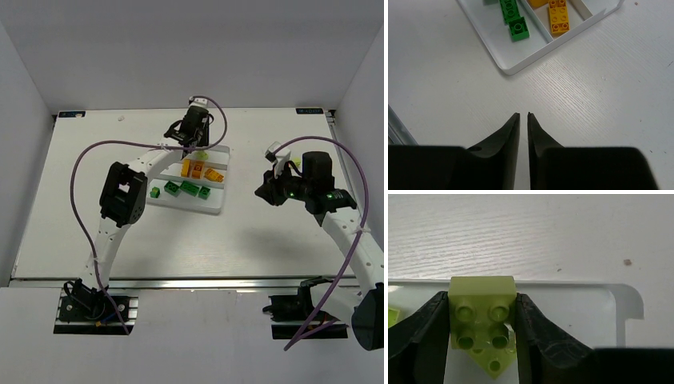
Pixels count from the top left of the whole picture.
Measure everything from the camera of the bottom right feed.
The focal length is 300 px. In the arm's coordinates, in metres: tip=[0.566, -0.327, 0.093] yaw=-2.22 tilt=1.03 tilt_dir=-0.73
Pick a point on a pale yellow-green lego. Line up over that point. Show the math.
Pale yellow-green lego: pixel (482, 313)
Where the gripper would land: (483, 299)
Error right in the image ≈ -0.001 m
Error up in the image ≈ -0.007 m
Image right, in the arm's axes = (cos(yaw), sin(yaw)) = (cos(-2.22), sin(-2.22)) = (-0.605, -0.797)
Image up, in the arm's axes = (-sin(yaw), cos(yaw)) = (0.797, -0.605)
Move = error right × image right + error up × image up = -0.001 × (-0.605, -0.797) + (-0.007) × (0.797, -0.605) = (-0.005, 0.005) m
Goal = tip + move = (0.566, -0.327) + (-0.005, 0.005) = (0.561, -0.322) m
Distance to move = √((-0.005)² + 0.005²) = 0.007 m
Lined up before the move (within 0.02 m)? 0.007 < 0.02, so yes
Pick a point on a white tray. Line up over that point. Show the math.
White tray: pixel (590, 309)
Where the gripper would land: (483, 299)
Error right in the image ≈ 0.087 m
Error up in the image ≈ -0.006 m
Image right, in the arm's axes = (cos(yaw), sin(yaw)) = (cos(-2.22), sin(-2.22)) = (-0.605, -0.797)
Image up, in the arm's axes = (-sin(yaw), cos(yaw)) = (0.797, -0.605)
Move = error right × image right + error up × image up = 0.087 × (-0.605, -0.797) + (-0.006) × (0.797, -0.605) = (-0.057, -0.066) m
Goal = tip + move = (0.566, -0.327) + (-0.057, -0.066) = (0.509, -0.393) m
Distance to move = √((-0.057)² + (-0.066)²) = 0.087 m
Lined up before the move (within 0.02 m)? 0.087 ≥ 0.02, so no
